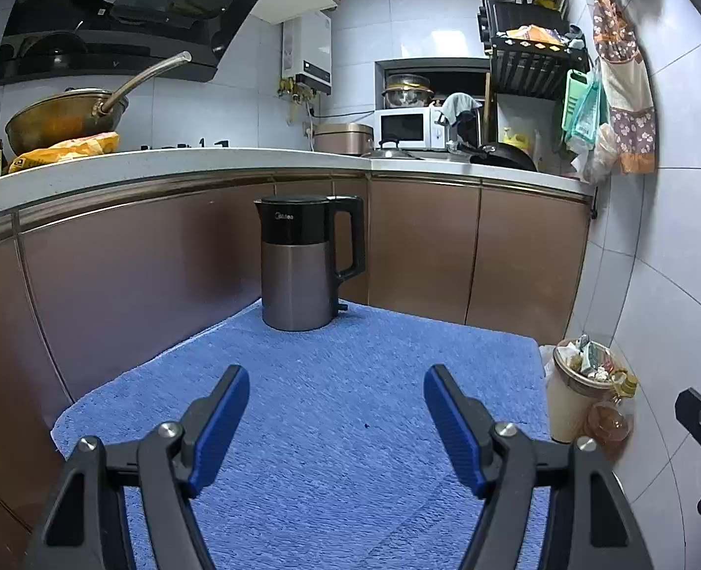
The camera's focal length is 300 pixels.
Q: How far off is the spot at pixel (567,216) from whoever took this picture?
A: 89.5 cm
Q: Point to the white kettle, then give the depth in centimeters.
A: Not in view
